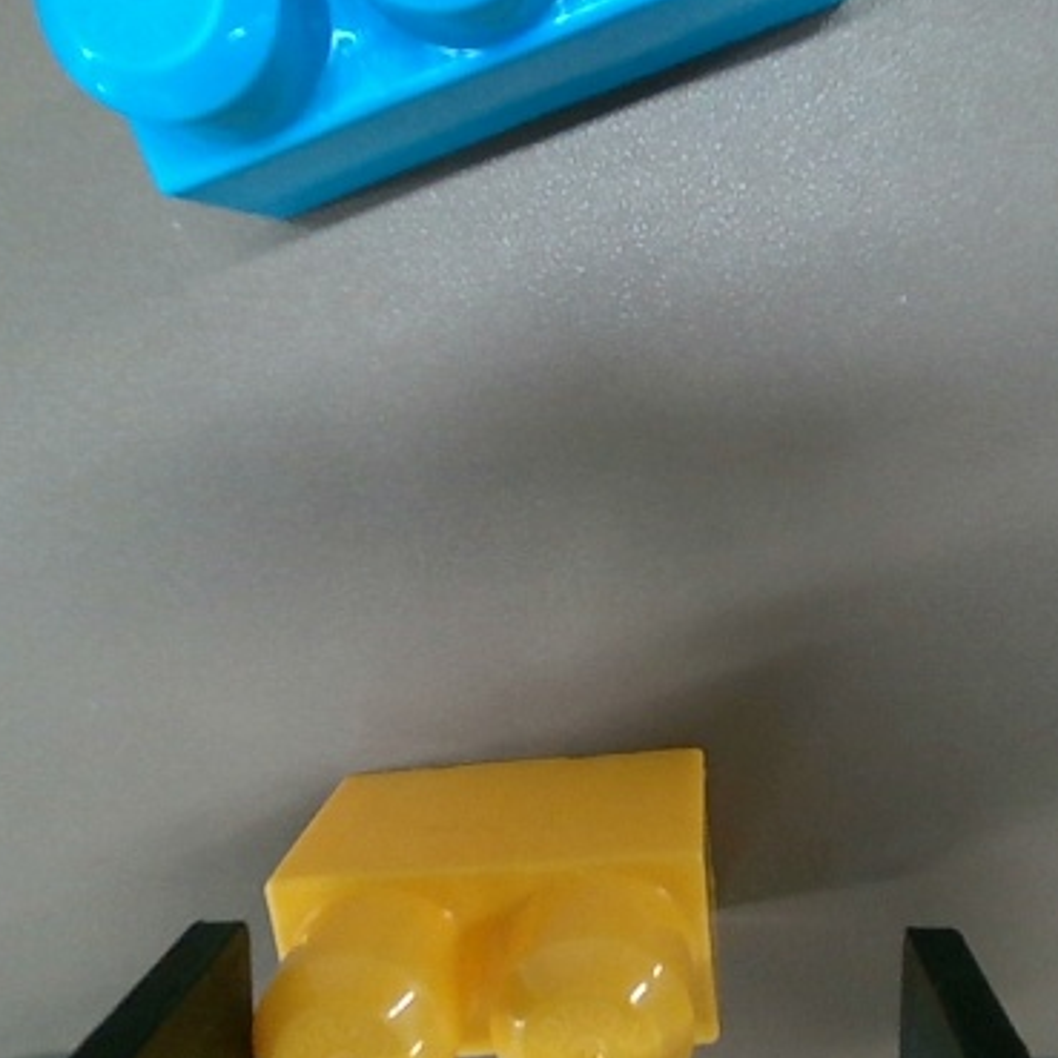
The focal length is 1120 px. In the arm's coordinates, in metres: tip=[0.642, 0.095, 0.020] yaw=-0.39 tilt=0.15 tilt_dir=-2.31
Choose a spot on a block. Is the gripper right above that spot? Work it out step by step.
Block: at (313, 21)
Going straight down, the gripper lands at: (581, 954)
Error right in the picture: about -0.025 m
Error up in the picture: about 0.127 m
Picture right, in the arm's axes = (cos(yaw), sin(yaw)) = (cos(-0.39), sin(-0.39)) = (0.925, -0.380)
Picture up, in the arm's axes = (-sin(yaw), cos(yaw)) = (0.380, 0.925)
Move = error right * picture right + error up * picture up = -0.025 * (0.925, -0.380) + 0.127 * (0.380, 0.925) = (0.025, 0.127) m
Target = tip + move = (0.642, 0.095) + (0.025, 0.127) = (0.667, 0.222) m
Distance to move = sqrt(0.025^2 + 0.127^2) = 0.129 m
Lined up (within 0.02 m)? 0.129 >= 0.02, so no
